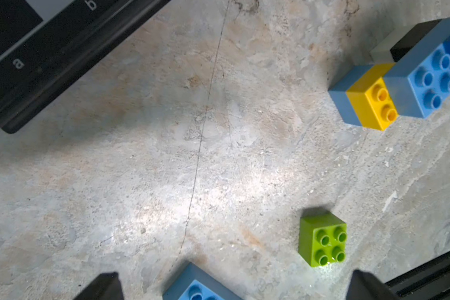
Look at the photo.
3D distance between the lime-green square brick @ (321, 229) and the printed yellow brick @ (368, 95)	10 cm.
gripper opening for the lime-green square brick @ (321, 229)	4 cm.
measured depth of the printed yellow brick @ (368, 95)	18 cm.
